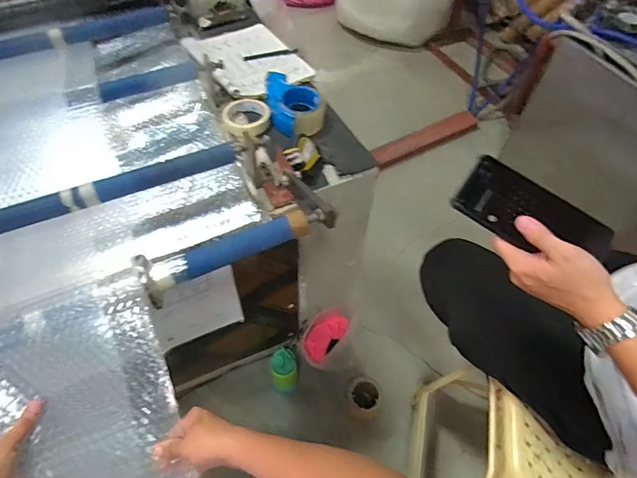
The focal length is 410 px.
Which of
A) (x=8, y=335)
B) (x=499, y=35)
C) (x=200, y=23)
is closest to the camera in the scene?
(x=8, y=335)

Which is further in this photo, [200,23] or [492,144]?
[492,144]

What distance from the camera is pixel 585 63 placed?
56.62 inches

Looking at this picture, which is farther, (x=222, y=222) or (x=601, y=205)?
(x=601, y=205)

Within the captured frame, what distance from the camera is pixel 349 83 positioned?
7.664 ft

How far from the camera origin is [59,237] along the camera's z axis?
2.024 ft

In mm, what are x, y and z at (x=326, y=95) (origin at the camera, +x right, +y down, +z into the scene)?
(40, -839, 2371)

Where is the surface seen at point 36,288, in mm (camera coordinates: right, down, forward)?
(-451, 79, 614)

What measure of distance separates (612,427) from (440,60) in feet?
6.427

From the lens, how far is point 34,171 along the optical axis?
2.120 ft

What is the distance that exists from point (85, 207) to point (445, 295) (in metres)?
0.666

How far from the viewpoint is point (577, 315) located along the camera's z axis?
1.455ft

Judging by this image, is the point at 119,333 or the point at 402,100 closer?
the point at 119,333

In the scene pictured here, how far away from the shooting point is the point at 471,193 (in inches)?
19.37

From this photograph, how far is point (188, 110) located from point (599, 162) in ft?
4.625

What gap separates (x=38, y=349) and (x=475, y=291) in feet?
2.259

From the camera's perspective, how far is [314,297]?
1089 millimetres

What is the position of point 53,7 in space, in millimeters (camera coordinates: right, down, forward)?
(-654, -569, 947)

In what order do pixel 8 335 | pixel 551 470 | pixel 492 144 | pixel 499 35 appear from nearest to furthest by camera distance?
pixel 8 335
pixel 551 470
pixel 492 144
pixel 499 35

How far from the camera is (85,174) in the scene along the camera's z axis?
28.22 inches

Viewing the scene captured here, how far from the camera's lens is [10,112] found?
27.66 inches

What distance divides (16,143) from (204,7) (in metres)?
0.688

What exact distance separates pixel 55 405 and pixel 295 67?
0.824 meters
